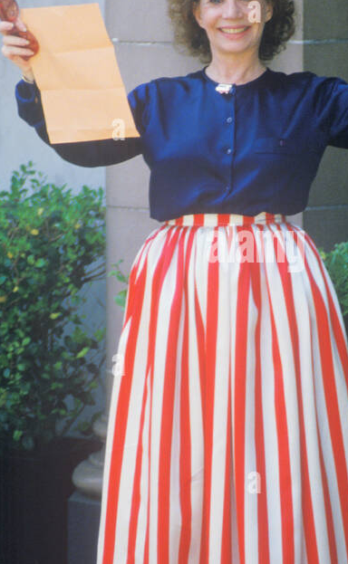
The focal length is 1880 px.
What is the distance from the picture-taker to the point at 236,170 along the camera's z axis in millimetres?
5104

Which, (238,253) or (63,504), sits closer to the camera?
(238,253)

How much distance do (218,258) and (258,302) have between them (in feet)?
0.53

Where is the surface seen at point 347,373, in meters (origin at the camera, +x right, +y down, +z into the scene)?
(0.48, 0.26, 5.24)

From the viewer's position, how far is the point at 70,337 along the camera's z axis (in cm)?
681

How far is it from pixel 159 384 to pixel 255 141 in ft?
2.33

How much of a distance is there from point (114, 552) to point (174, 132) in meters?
1.18

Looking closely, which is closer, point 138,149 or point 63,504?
point 138,149

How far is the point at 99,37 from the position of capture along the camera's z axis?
4997 millimetres

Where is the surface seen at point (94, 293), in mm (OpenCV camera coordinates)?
(-308, 46, 7329)

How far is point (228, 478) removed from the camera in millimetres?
5090

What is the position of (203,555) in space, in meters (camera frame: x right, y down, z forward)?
(0.08, 0.75, 5.16)

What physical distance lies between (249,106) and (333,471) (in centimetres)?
103

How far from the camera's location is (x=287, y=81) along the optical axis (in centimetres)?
524

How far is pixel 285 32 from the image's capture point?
17.7 ft

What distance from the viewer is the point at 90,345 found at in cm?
678

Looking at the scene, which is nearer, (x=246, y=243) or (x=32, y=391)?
(x=246, y=243)

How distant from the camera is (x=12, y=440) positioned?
683cm

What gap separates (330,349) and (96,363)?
6.48 ft

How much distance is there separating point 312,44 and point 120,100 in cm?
140

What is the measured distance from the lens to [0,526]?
680 centimetres
